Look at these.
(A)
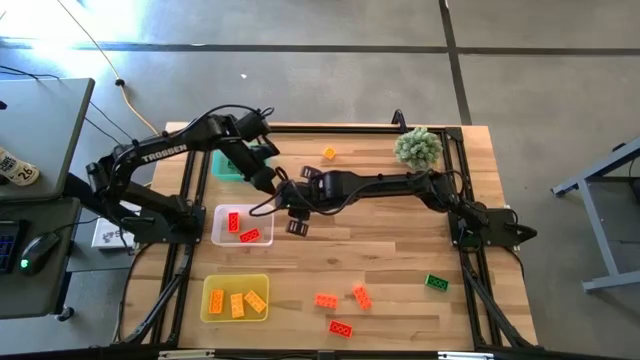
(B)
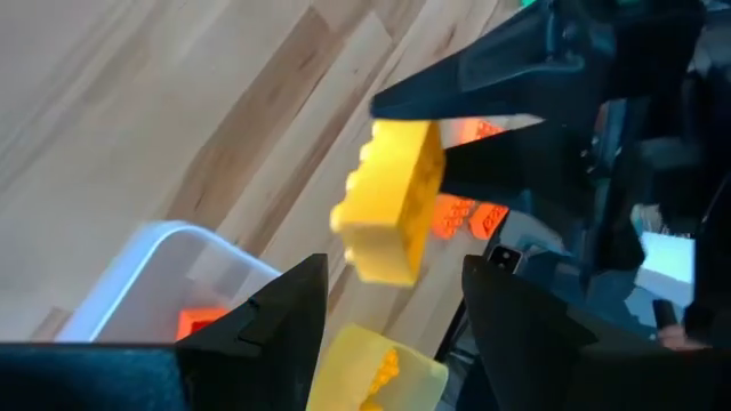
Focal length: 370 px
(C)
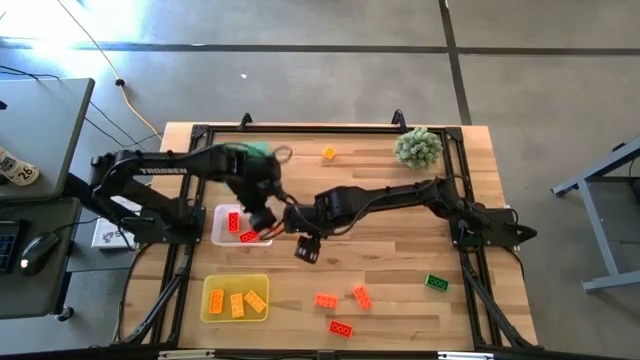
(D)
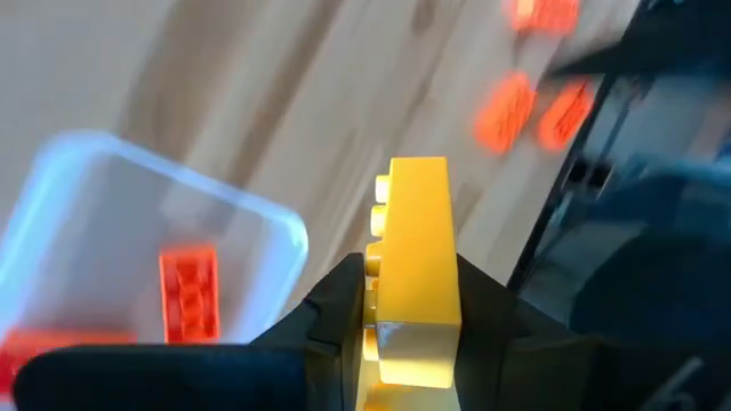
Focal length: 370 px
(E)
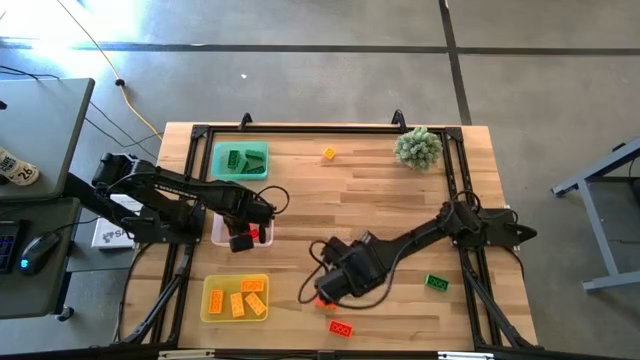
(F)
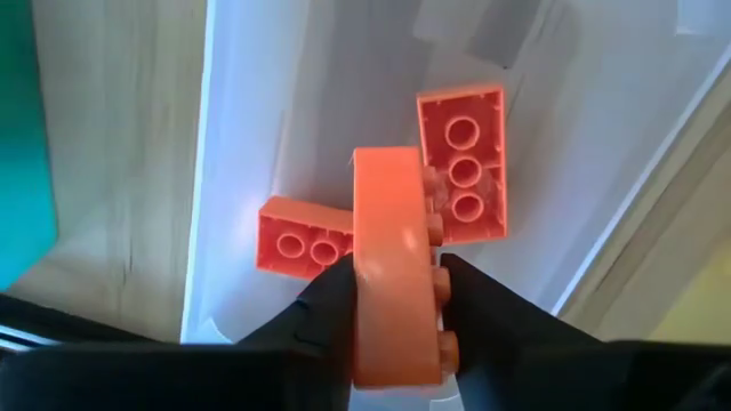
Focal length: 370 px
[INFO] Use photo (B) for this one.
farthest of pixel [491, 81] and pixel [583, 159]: pixel [583, 159]
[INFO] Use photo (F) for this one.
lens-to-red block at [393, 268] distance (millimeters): 89
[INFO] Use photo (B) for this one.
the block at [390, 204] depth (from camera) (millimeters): 122
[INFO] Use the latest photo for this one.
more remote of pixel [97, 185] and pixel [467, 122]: pixel [97, 185]
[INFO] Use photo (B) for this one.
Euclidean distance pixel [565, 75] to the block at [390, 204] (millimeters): 70
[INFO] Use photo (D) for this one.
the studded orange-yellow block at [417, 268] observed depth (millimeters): 88
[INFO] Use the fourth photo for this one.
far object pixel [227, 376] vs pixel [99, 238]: pixel [99, 238]
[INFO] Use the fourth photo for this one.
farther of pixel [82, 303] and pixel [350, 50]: pixel [350, 50]
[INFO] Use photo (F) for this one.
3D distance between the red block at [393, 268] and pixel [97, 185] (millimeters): 194
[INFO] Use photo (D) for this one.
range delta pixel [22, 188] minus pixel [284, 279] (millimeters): -89
